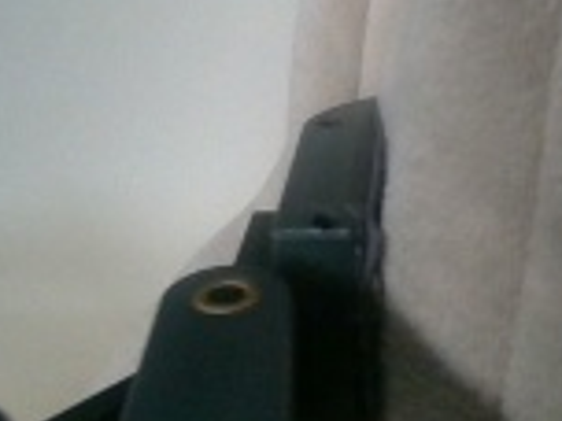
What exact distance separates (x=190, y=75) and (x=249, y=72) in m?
0.018

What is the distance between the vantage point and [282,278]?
7.9 centimetres

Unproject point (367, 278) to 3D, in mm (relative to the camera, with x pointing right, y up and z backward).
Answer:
(9, -7, -79)

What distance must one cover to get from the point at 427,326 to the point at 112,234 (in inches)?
7.19

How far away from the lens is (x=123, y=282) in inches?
10.30

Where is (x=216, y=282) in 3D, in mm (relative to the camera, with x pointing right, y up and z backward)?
(-6, -7, -78)

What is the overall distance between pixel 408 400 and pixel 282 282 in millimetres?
17

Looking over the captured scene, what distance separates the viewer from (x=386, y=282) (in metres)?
0.078

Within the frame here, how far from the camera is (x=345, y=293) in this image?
0.257ft

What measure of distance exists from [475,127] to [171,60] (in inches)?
6.28

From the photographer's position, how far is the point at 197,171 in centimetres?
24.7

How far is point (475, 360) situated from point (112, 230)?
185mm

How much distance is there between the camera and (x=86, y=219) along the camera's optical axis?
0.782 feet

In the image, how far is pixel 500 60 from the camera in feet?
0.212

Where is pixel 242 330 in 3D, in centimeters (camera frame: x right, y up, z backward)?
(-0.3, -1.0, -7.0)

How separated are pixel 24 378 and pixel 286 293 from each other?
0.211 m

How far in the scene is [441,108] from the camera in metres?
0.070

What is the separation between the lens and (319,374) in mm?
82
